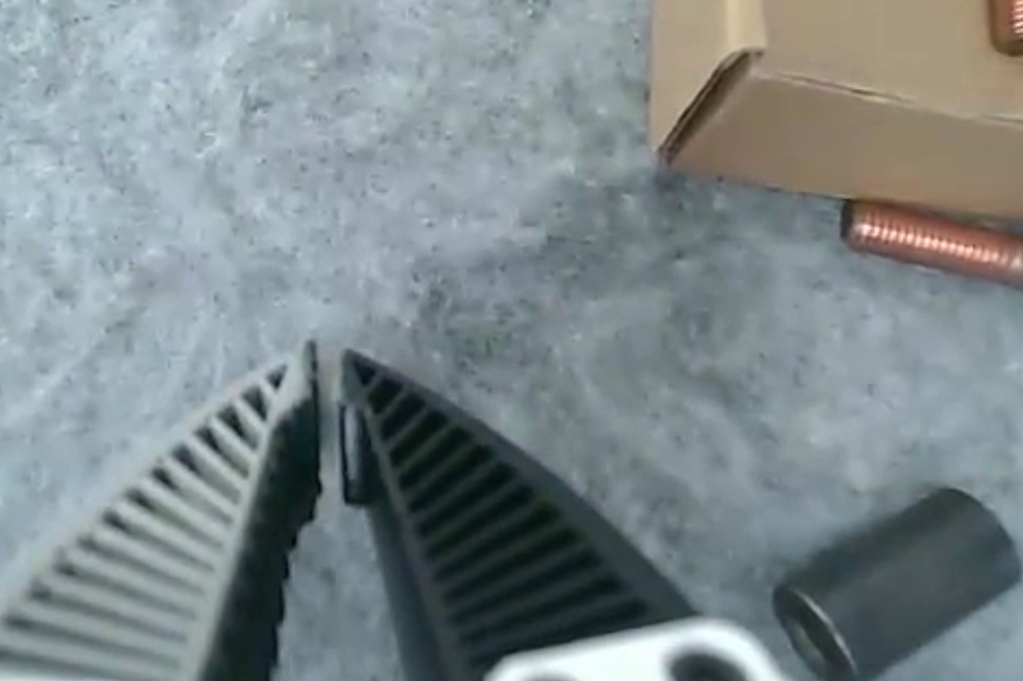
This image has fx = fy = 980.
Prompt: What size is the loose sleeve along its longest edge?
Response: 1.4 inches end to end.

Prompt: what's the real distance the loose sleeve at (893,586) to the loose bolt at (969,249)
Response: About 2.4 inches, straight-line.

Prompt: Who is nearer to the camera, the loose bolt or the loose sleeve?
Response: Should be the loose sleeve.

